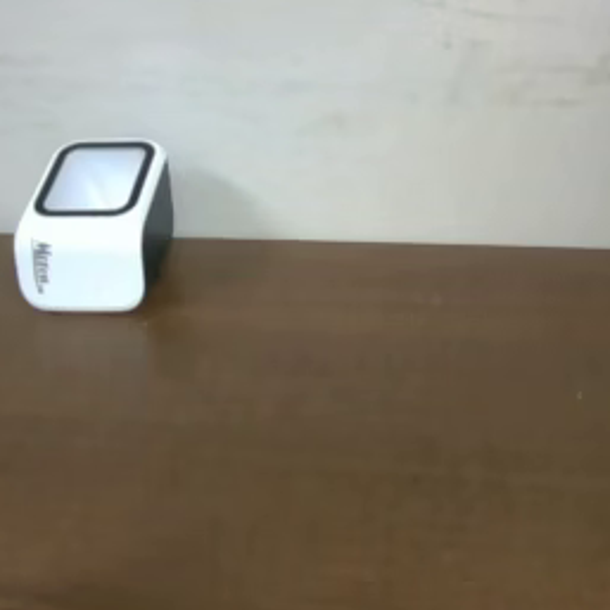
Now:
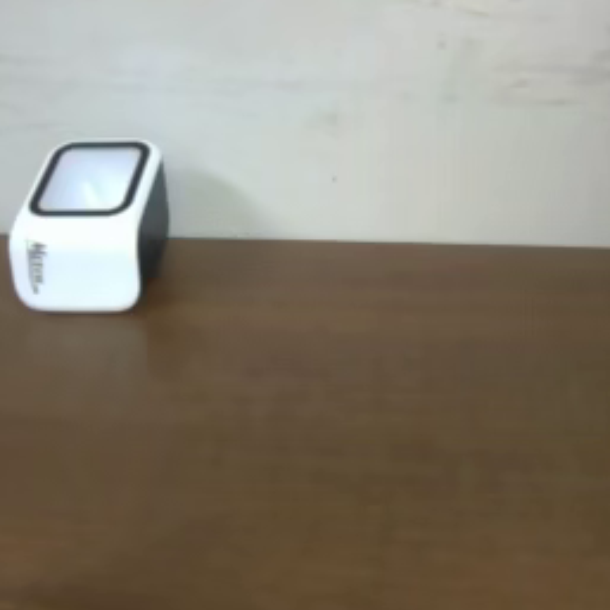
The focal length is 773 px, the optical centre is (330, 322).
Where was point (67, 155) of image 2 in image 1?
[72, 155]
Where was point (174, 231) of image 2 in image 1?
[179, 231]
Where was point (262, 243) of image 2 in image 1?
[266, 243]
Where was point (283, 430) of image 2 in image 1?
[288, 431]
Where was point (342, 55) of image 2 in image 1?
[347, 56]
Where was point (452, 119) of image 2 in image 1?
[456, 120]
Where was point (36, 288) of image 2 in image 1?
[41, 288]
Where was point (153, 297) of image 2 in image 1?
[157, 298]
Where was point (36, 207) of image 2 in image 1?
[41, 207]
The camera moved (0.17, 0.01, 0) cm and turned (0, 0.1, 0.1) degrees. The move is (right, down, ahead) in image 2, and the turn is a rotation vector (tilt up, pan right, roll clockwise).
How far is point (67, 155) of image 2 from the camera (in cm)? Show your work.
In image 1: (72, 155)
Lens distortion: small
Corrected for the turn = (72, 155) rotated by (0, -0.1, -0.1) degrees = (70, 155)
Parallax in x = 70 − 67 = 3 px, too small to triangulate
Estimated depth ≈ 57.5 cm
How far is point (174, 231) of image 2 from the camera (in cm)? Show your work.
In image 1: (179, 231)
Lens distortion: small
Corrected for the turn = (179, 231) rotated by (0, -0.1, -0.1) degrees = (177, 231)
Parallax in x = 177 − 174 = 3 px, too small to triangulate
Estimated depth ≈ 65.4 cm
